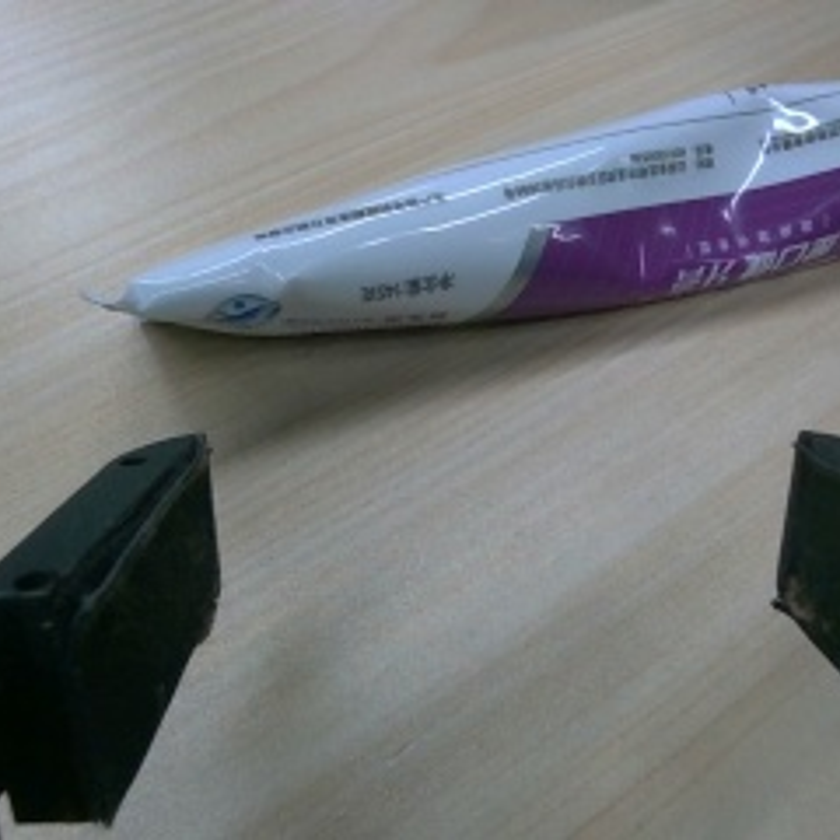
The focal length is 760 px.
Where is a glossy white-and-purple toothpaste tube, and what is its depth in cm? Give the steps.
Pixel: (610, 218)
Edge pixels: (577, 133), (618, 307)
Apparent size = sqrt((618 - 577)^2 + (307 - 133)^2) = 179 px
Actual size ≈ 3.4 cm
Distance = focal length * actual size / apparent size = 760 * 3.4 / 179 = 14.4 cm
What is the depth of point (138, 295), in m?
0.126
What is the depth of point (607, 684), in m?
0.119
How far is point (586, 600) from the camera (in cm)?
12.6
